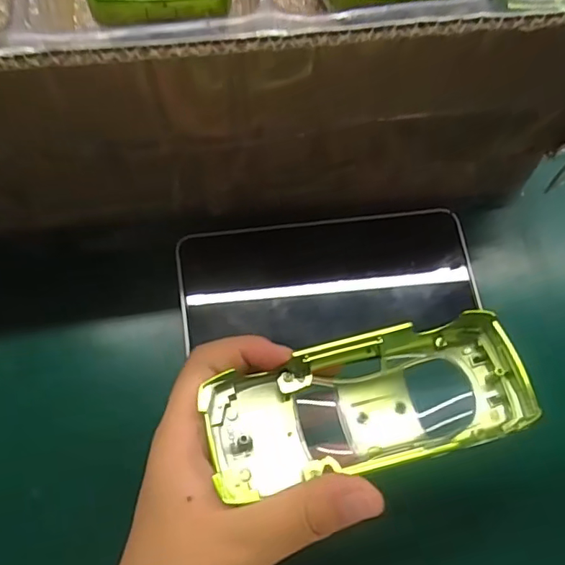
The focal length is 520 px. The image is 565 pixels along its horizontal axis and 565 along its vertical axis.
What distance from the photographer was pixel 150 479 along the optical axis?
0.204 metres

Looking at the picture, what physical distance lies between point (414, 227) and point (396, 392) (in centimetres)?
25.5

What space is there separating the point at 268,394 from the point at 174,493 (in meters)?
0.055

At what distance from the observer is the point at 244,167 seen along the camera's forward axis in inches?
9.40

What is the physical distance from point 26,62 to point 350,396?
179 millimetres

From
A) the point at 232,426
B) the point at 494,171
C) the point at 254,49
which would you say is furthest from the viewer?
the point at 494,171

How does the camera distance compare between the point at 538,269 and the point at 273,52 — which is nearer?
the point at 273,52

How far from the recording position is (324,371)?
240 mm

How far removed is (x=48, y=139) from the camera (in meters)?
0.206

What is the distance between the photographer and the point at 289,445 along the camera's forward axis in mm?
218

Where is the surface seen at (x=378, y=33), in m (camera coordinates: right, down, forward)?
(0.033, -0.085, 0.180)

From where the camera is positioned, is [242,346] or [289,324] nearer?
[242,346]

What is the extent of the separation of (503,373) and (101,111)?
0.192 metres

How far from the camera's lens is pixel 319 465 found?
0.207m

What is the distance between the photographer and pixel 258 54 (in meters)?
0.177

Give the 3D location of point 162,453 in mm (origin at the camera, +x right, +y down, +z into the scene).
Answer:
(-47, 67, 206)

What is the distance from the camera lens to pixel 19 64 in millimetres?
169

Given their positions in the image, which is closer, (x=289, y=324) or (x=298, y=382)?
(x=298, y=382)

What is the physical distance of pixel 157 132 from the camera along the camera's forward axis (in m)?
0.201

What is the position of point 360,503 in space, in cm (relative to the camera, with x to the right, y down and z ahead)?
(2.6, 7.5, 17.6)

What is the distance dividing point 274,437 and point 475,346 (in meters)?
0.100

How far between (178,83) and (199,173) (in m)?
0.058

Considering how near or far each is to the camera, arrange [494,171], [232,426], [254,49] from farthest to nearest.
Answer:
1. [494,171]
2. [232,426]
3. [254,49]
